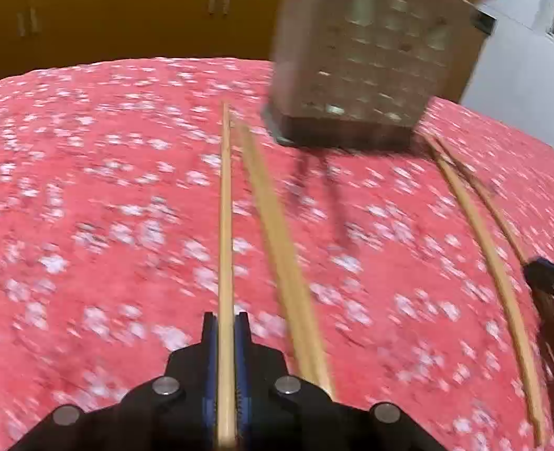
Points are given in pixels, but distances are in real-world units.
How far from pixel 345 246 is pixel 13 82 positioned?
0.362 m

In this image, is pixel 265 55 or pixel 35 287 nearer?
pixel 35 287

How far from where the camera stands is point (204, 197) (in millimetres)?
175

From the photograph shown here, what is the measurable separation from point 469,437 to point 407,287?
0.292ft

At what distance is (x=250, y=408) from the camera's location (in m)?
0.064

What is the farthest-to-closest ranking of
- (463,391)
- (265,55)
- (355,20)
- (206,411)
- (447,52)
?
(265,55), (447,52), (355,20), (463,391), (206,411)

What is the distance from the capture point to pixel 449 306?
16.1cm

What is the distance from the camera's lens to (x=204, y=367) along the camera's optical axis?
77mm

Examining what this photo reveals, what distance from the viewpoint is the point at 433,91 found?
221 millimetres

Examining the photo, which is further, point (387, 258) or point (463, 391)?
point (387, 258)

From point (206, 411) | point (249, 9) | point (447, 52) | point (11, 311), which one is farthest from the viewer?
point (249, 9)

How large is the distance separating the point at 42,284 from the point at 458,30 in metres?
0.302

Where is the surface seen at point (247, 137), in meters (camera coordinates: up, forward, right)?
(0.062, 0.221, -0.020)

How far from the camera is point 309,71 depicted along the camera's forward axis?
0.605 ft

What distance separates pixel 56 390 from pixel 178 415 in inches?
2.87

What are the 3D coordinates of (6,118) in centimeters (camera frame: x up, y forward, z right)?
(9.9, 19.2, -22.6)

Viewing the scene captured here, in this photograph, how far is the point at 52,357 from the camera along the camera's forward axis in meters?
0.098

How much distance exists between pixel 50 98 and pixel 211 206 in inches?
7.81

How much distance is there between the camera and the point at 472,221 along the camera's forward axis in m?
0.217

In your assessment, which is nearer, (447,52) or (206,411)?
(206,411)

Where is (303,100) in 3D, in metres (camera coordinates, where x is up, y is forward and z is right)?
(0.082, 0.202, 0.020)

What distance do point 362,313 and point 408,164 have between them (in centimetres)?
15.4

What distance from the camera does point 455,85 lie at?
1633 millimetres
